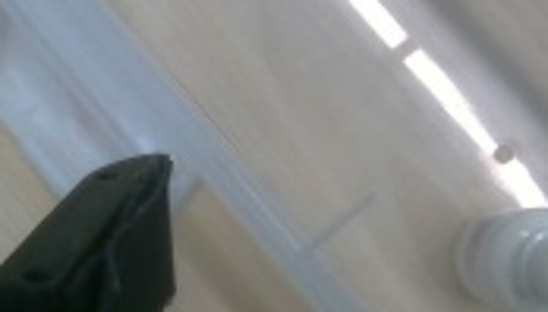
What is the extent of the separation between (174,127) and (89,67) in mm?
21

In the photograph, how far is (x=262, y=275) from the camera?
231 mm

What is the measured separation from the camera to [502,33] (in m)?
0.23

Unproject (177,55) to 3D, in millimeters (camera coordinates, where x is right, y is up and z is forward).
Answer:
(-32, 35, 239)

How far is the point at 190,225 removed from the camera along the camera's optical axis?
234mm

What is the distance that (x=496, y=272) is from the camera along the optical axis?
0.21 metres

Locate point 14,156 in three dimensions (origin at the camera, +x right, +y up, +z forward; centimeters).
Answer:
(-8.8, 0.0, 24.0)

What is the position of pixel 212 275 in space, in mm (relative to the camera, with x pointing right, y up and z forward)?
(-20, -40, 232)

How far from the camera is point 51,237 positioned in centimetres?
7.8

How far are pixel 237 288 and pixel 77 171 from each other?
0.07m

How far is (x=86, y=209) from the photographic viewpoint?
0.09 metres

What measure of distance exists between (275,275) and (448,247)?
0.194 ft

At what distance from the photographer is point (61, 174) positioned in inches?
7.22

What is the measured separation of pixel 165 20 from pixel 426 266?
12.3cm

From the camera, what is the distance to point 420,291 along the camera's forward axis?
22.7 cm

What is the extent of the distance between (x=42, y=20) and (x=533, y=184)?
166 millimetres

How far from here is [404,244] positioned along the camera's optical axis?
0.752 ft

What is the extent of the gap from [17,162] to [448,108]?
0.15 m
